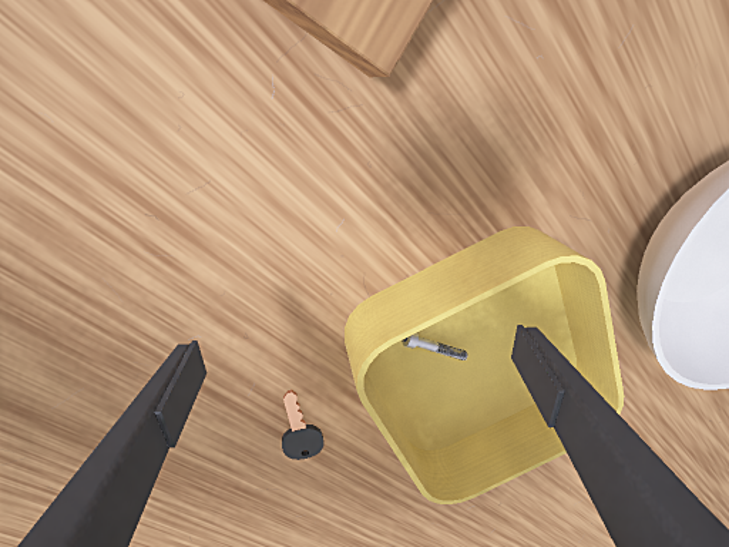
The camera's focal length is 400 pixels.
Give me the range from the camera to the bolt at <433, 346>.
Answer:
about 18.2 centimetres
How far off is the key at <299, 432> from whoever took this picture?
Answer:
about 19.7 centimetres
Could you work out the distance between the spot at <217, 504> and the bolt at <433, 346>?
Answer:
about 14.5 centimetres
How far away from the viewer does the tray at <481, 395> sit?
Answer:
about 21.0 centimetres
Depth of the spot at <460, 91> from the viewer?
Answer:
about 14.5 centimetres
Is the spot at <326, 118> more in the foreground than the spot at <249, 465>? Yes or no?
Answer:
yes
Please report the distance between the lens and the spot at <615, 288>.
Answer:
about 20.0 centimetres
